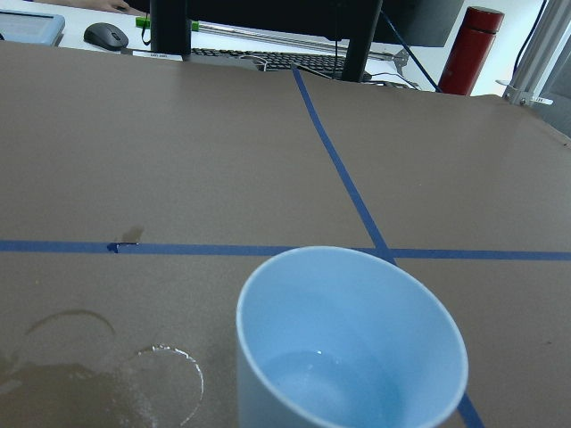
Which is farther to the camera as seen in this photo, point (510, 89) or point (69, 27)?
point (69, 27)

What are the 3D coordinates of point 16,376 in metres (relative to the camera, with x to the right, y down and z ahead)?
(-0.123, 0.075, 0.187)

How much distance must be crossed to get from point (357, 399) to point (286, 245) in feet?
0.42

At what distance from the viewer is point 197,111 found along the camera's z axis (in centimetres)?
45.4

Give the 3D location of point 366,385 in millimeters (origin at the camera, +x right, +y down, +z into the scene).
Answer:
(37, 79, 187)

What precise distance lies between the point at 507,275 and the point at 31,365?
1.023 feet

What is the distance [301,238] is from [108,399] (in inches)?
6.44

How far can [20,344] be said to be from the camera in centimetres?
20.0

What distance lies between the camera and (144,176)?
0.33 metres

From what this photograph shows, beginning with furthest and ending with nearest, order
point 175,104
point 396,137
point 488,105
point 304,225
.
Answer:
point 488,105
point 396,137
point 175,104
point 304,225

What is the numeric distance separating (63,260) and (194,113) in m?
0.24

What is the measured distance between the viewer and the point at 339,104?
547mm

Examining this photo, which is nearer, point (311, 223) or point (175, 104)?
point (311, 223)

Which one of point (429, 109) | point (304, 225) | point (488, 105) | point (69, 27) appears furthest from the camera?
point (69, 27)

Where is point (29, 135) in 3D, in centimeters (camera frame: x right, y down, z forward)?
(-22.1, -6.7, 35.5)

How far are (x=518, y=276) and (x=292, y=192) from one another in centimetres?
18.8

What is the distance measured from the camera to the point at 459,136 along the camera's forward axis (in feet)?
1.74

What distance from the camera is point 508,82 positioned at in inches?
27.92

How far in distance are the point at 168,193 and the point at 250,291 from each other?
0.20 m

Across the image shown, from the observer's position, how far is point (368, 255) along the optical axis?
0.544 feet

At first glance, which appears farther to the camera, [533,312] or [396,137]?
[396,137]

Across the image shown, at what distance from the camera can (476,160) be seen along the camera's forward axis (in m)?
0.48

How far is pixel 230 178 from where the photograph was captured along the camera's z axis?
0.35 meters
